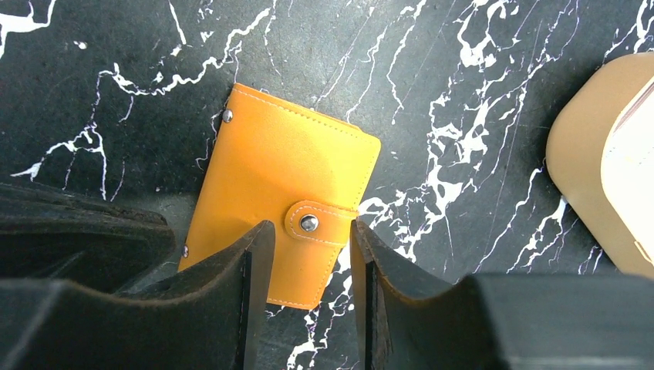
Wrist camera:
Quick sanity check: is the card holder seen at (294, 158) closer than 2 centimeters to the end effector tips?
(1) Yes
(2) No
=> 2
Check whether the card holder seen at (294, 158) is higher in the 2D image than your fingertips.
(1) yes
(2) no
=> 1
